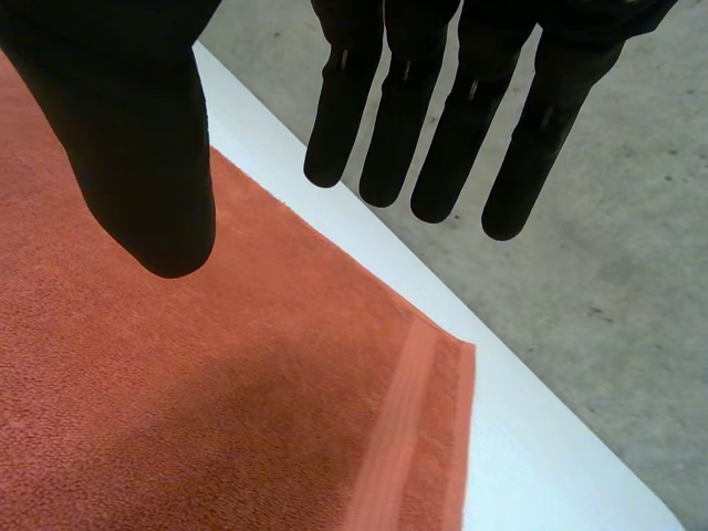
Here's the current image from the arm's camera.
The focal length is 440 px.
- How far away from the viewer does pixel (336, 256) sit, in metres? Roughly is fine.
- The camera is 0.42 m from pixel (336, 256).
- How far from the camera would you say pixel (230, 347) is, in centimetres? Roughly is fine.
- 27 cm.
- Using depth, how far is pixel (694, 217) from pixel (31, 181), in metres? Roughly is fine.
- The distance is about 0.59 m.
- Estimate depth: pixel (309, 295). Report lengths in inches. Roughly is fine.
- 14 in from the camera.
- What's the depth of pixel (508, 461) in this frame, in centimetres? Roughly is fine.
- Roughly 36 cm.
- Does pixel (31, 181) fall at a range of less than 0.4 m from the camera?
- yep
